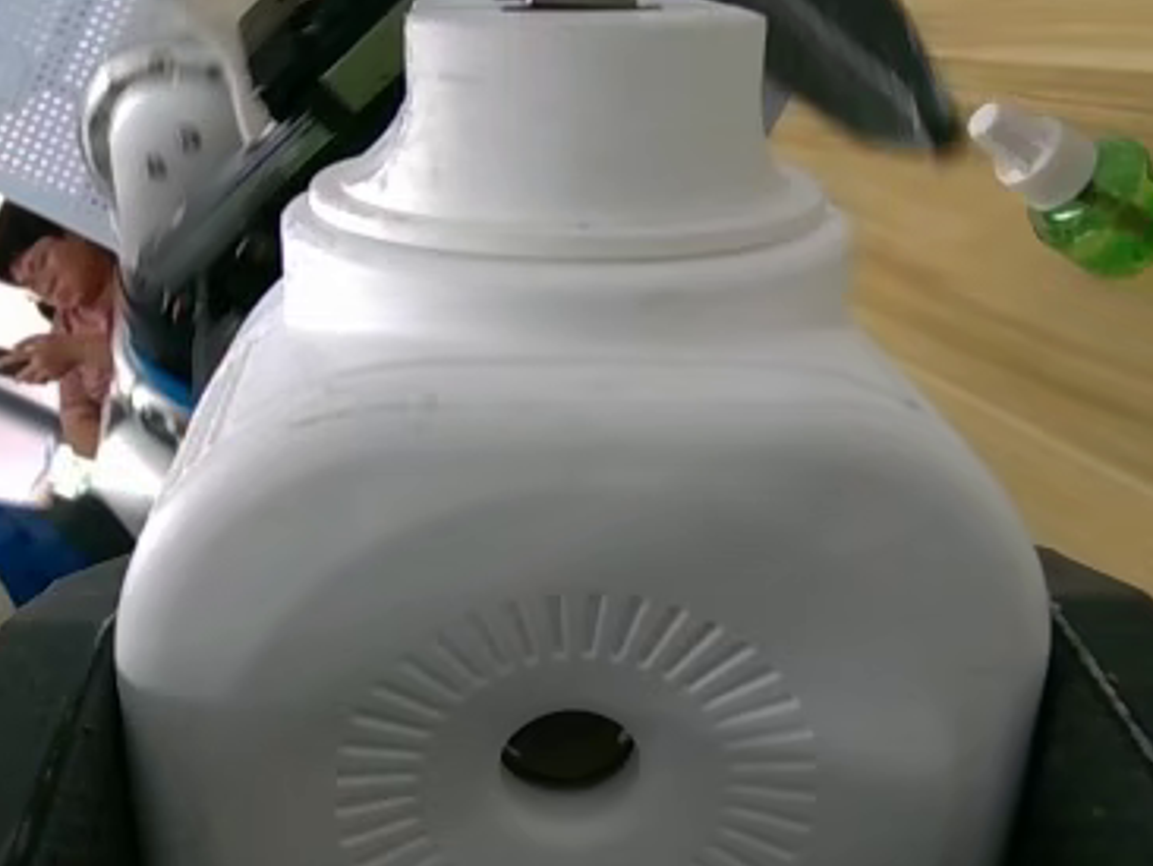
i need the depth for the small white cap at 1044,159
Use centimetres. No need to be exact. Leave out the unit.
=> 41
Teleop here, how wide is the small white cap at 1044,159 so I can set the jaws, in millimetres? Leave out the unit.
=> 25
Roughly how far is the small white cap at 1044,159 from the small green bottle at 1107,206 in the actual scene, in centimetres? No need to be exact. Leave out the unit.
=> 3
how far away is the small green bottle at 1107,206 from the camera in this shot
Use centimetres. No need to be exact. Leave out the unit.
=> 42
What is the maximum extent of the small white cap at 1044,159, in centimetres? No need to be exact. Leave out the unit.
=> 5
